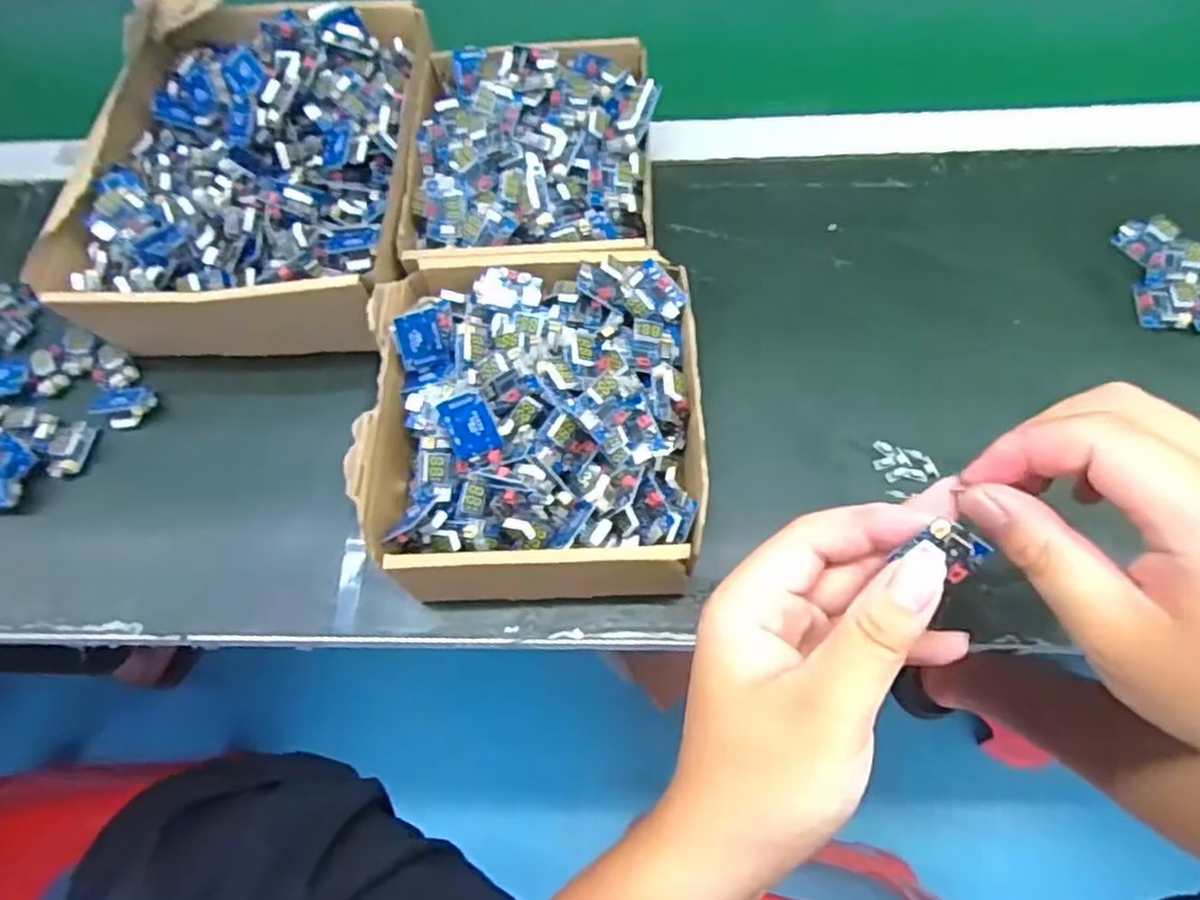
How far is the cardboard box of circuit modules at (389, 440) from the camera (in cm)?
34.8
